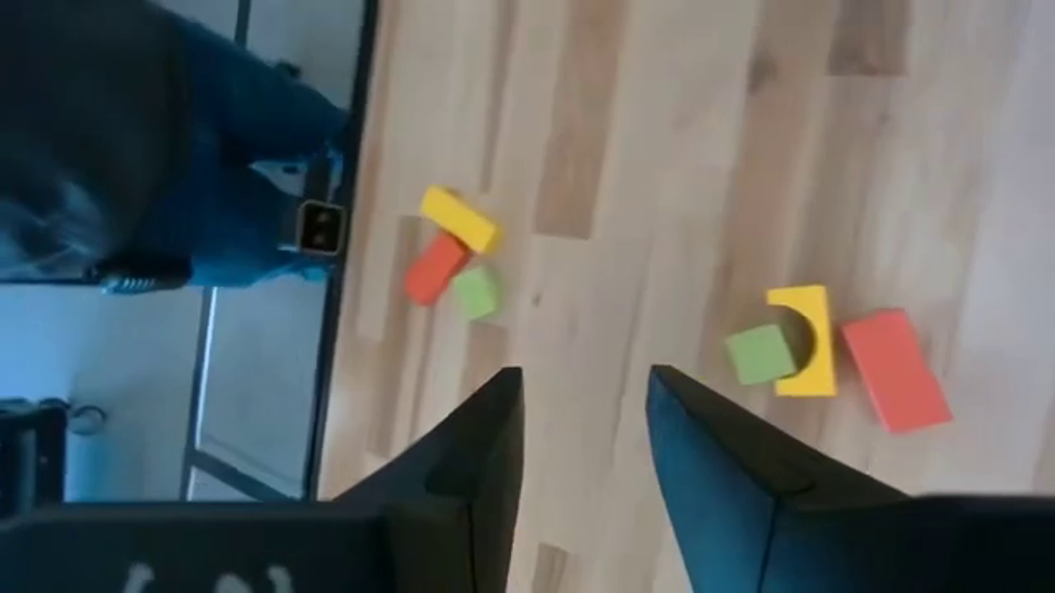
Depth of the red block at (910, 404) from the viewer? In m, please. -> About 0.273 m.
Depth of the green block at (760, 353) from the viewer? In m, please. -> About 0.305 m.
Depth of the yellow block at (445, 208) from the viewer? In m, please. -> About 0.424 m.
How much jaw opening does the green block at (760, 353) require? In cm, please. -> About 3.0 cm.
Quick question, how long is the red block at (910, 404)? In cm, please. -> About 6.1 cm.
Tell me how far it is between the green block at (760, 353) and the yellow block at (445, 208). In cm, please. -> About 25.4 cm.
